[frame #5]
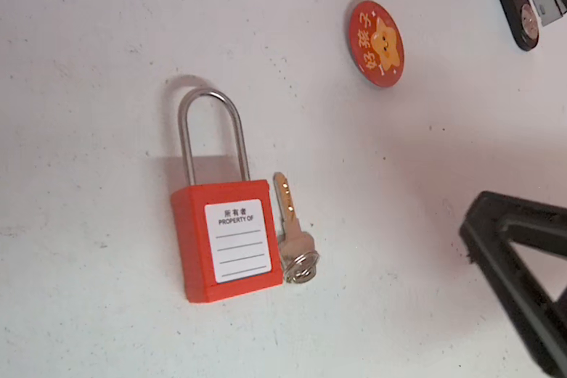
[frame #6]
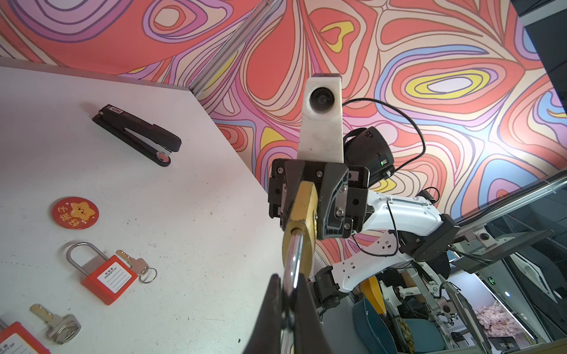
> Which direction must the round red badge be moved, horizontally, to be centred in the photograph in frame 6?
right
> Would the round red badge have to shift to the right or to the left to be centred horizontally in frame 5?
left
